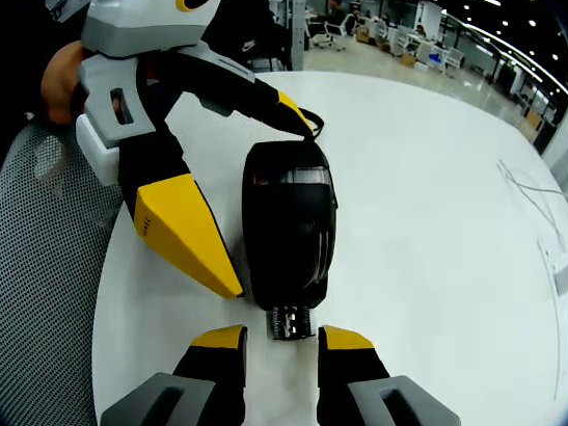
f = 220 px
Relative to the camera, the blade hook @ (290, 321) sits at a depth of thirteen centimetres.
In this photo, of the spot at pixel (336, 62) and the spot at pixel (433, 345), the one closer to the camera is the spot at pixel (433, 345).
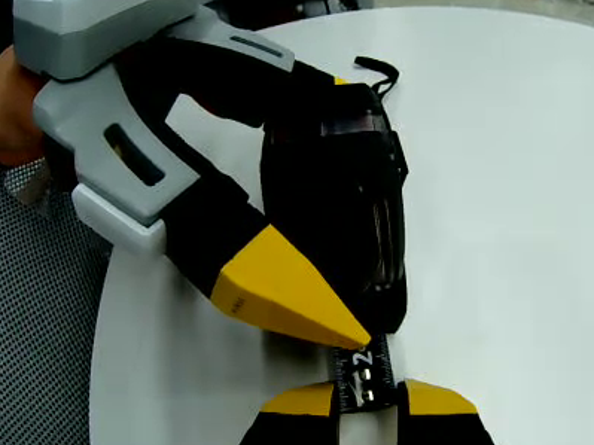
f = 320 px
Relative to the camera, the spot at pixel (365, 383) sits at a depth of ten centimetres.
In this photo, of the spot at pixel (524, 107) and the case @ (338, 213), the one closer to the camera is the case @ (338, 213).
